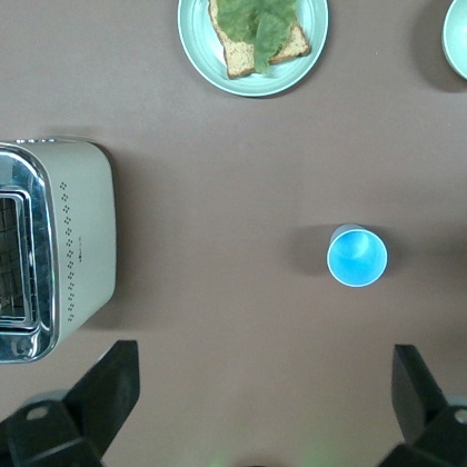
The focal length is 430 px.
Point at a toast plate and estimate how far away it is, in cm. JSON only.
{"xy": [199, 41], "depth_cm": 58.2}
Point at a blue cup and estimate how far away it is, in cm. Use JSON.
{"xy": [355, 252], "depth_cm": 62.0}
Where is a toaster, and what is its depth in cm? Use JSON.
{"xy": [37, 199], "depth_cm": 45.3}
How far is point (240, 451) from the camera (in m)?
0.701
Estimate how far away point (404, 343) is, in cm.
66.4
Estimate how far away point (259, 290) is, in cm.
65.4
